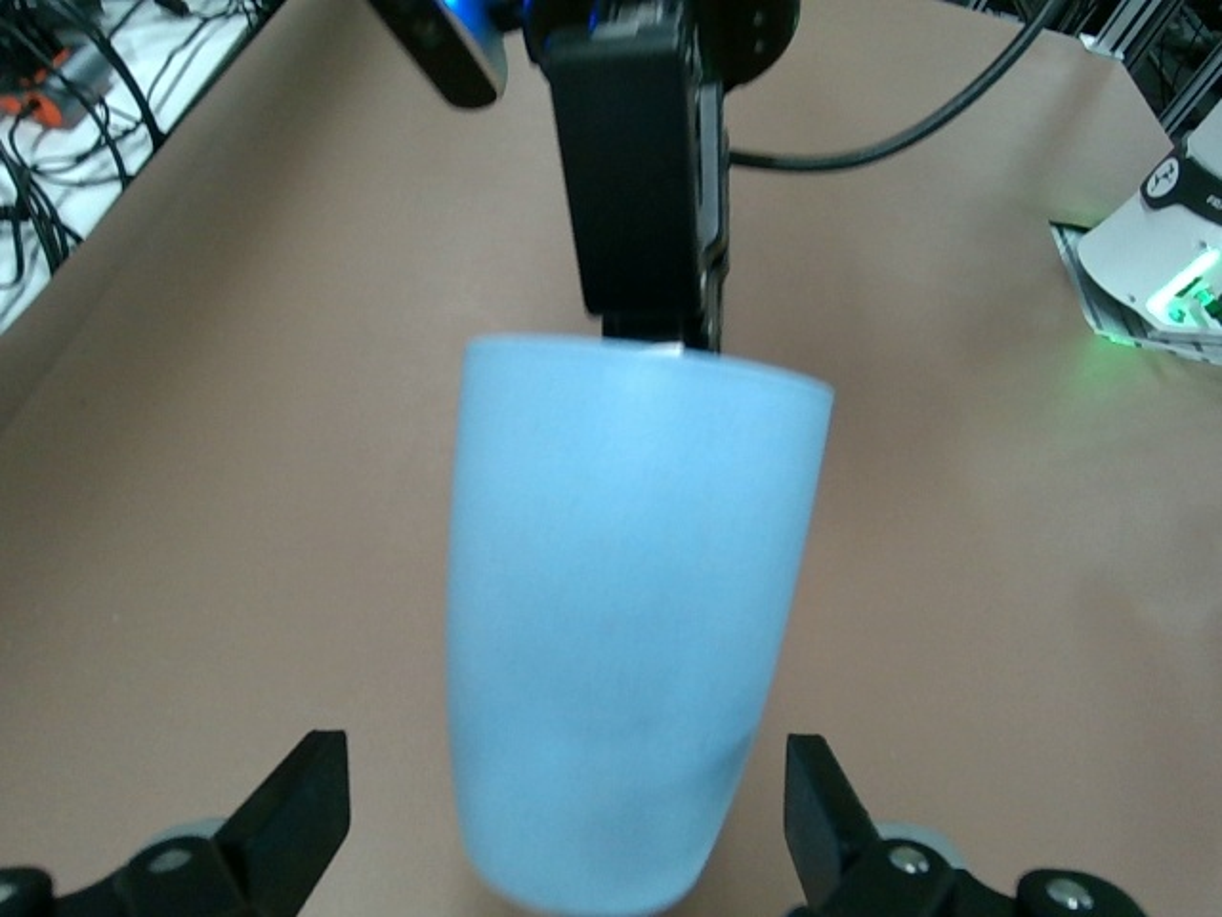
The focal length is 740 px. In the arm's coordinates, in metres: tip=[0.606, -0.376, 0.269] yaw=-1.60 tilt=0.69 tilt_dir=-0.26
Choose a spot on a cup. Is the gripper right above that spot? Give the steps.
Cup: at (632, 648)
Spot straight below the gripper: (570, 746)
Error right in the image ≈ 0.008 m
Error up in the image ≈ 0.009 m
Image right, in the arm's axes = (cos(yaw), sin(yaw)) = (cos(-1.60), sin(-1.60)) = (-0.029, -1.000)
Image up, in the arm's axes = (-sin(yaw), cos(yaw)) = (1.000, -0.029)
Move = error right · image right + error up · image up = 0.008 · (-0.029, -1.000) + 0.009 · (1.000, -0.029) = (0.009, -0.008) m
Target = tip + move = (0.606, -0.376) + (0.009, -0.008) = (0.615, -0.384) m
Distance to move = √(0.009² + (-0.008)²) = 0.012 m
Lined up (within 0.02 m)? 0.012 < 0.02, so yes
